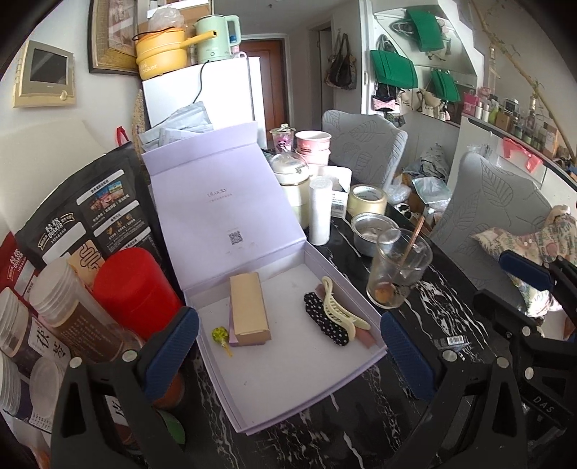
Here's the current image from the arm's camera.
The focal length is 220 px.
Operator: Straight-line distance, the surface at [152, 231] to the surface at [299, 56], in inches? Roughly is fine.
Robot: 135
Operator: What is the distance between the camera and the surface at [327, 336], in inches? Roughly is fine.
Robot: 12
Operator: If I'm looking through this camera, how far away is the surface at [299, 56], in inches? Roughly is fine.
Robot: 93
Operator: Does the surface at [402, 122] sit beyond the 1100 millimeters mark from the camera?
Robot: Yep
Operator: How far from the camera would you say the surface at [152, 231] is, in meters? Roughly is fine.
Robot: 0.31
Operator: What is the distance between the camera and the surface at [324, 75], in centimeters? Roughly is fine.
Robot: 230
